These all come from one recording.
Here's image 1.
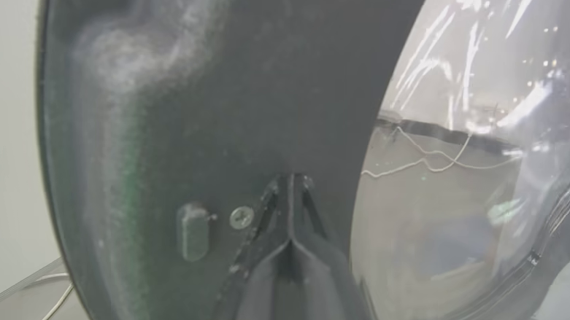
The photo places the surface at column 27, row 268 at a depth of 29.8 inches.
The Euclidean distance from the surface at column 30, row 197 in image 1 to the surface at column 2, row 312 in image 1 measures 11.1 inches.
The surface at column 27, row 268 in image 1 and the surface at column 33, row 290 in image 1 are 2.9 inches apart.
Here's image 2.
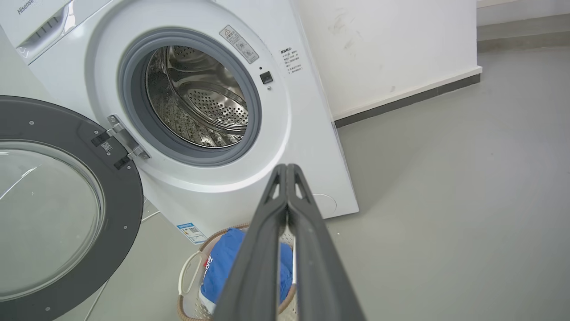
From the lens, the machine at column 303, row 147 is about 20.9 inches away.
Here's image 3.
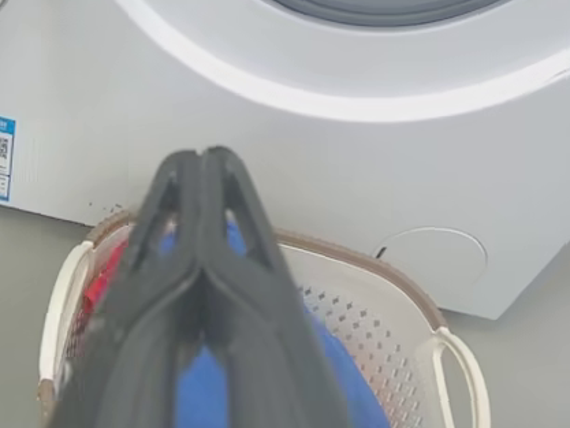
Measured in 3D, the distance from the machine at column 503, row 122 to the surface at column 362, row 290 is 7.2 inches.
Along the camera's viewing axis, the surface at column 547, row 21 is 20.7 inches out.
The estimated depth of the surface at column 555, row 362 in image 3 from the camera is 31.3 inches.
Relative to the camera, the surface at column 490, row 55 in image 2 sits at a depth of 42.6 inches.
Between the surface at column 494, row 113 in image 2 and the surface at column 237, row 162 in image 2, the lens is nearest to the surface at column 237, row 162 in image 2.
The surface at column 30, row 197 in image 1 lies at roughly 27.3 inches from the camera.
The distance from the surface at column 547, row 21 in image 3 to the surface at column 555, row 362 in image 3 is 16.6 inches.
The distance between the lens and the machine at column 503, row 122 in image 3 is 22.5 inches.
